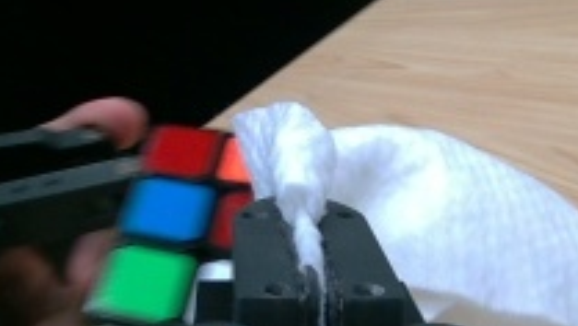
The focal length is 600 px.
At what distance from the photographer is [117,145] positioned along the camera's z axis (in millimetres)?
196

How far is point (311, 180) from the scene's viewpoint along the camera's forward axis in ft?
0.35

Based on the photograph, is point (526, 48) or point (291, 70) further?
point (291, 70)

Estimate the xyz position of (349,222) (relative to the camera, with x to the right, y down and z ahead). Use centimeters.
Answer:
(1.0, 1.0, 9.7)

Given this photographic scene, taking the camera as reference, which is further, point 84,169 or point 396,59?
point 396,59

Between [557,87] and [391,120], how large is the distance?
0.10 m

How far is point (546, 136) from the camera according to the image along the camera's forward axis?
1.061 feet

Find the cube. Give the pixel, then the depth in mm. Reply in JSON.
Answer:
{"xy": [164, 225], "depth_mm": 123}

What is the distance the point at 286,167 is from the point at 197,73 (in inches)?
37.96

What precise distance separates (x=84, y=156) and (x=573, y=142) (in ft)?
0.79

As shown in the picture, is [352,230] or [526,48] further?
[526,48]

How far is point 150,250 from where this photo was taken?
121 millimetres

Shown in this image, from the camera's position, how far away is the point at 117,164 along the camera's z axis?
0.602ft

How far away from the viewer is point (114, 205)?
0.603ft

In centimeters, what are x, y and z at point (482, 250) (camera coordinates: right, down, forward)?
(4.5, 2.1, 14.3)

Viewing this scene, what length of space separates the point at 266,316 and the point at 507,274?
0.09 metres

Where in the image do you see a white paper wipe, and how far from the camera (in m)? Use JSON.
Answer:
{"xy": [504, 255], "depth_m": 0.145}

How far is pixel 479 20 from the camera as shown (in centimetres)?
46.5

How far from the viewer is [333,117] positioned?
17.03 inches
